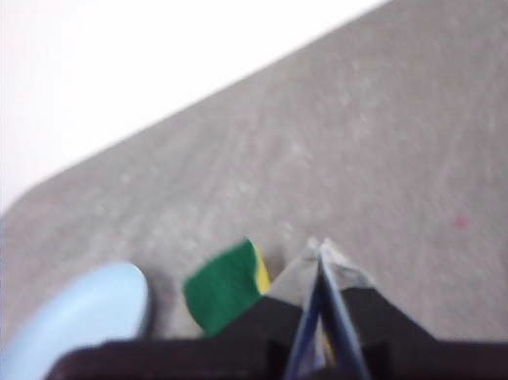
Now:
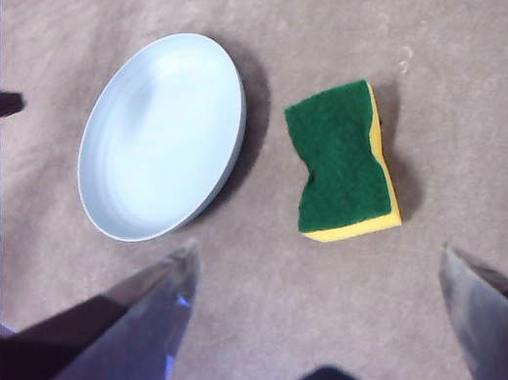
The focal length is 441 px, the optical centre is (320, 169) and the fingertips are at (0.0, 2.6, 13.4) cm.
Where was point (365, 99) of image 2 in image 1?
[248, 248]
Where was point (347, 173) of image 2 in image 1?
[234, 306]
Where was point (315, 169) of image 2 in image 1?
[207, 322]
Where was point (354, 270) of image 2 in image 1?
out of view
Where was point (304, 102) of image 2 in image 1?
[199, 271]
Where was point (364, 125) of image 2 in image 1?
[248, 268]
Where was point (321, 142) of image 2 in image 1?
[212, 295]
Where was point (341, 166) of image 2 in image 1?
[229, 304]
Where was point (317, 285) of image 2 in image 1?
out of view
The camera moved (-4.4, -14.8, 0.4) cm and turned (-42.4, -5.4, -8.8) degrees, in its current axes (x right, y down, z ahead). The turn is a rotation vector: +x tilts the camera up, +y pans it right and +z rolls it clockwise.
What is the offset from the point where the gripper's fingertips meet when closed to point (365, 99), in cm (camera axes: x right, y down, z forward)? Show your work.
Same point in image 1: (248, 248)
Lens distortion: small
Corrected for the turn = (248, 248) rotated by (42.4, 5.4, 8.8) degrees = (299, -118)
Disparity in y = -118 - 99 = -217 px
Pixels from centre = -118 - 169 = -287 px
Depth = (focal length · move down - pixels from centre · move ahead) / disparity = (441 · (-14.8) - (-287) · 0.4) / (-217) = (-6526.8 - (-114.8)) / (-217) = -6412 / (-217) = 29.5 cm
Right of the camera = (x - centre x) · depth / focal length = (365 - 320) · 29.5 / 441 = 3.0 cm
Down from the camera = (y - centre y) · depth / focal length = (99 - 169) · 29.5 / 441 = -4.7 cm
Offset = (right, down, depth) - fingertips = (3.0, -4.7, 29.5) - (0.0, 2.6, 13.4) = (3.0, -7.3, 16.1) cm
Would closing now pinch that exact spot? no
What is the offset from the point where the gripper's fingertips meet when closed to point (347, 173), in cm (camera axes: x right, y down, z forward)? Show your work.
Same point in image 1: (234, 306)
Lens distortion: small
Corrected for the turn = (234, 306) rotated by (42.4, 5.4, 8.8) degrees = (280, -49)
Disparity in y = -49 - 173 = -222 px
Pixels from centre = -49 - 169 = -218 px
Depth = (focal length · move down - pixels from centre · move ahead) / disparity = (441 · (-14.8) - (-218) · 0.4) / (-222) = (-6526.8 - (-87.2)) / (-222) = -6439.6 / (-222) = 29.0 cm
Right of the camera = (x - centre x) · depth / focal length = (347 - 320) · 29.0 / 441 = 1.8 cm
Down from the camera = (y - centre y) · depth / focal length = (173 - 169) · 29.0 / 441 = 0.3 cm
Offset = (right, down, depth) - fingertips = (1.8, 0.3, 29.0) - (0.0, 2.6, 13.4) = (1.8, -2.3, 15.6) cm
Would closing now pinch that exact spot? no
